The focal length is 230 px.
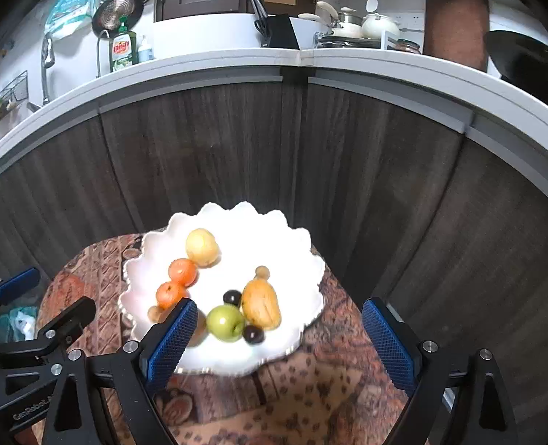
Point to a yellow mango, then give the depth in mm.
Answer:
[260,305], 272 mm

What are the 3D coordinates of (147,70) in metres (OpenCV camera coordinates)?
(-0.236, -0.289, 0.298)

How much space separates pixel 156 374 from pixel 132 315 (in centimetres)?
23.1

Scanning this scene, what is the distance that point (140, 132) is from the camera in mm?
383

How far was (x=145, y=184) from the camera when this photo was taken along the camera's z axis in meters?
0.46

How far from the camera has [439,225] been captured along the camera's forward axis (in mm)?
233

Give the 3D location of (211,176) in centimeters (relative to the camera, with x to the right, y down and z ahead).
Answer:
(-15.0, -11.2, 51.6)

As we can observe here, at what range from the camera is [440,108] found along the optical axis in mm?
181

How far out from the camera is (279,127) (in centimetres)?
50.6

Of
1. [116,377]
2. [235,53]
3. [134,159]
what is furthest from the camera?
[134,159]

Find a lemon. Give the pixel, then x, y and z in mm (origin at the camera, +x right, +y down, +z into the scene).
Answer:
(201, 247), at (-112, 38, 334)

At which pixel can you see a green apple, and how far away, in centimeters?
(225, 322), 24.4 centimeters

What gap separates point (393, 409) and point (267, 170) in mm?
560

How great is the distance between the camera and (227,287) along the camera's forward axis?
0.33m

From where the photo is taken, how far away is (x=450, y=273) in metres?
0.22

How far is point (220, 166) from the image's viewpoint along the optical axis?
0.51 meters

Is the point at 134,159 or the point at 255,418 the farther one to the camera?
the point at 134,159

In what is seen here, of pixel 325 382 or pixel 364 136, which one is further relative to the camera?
pixel 364 136

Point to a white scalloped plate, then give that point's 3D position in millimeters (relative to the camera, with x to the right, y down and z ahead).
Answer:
(295, 248), at (32, 39, 337)

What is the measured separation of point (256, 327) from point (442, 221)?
0.27 meters

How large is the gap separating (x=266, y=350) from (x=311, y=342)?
6.1 centimetres
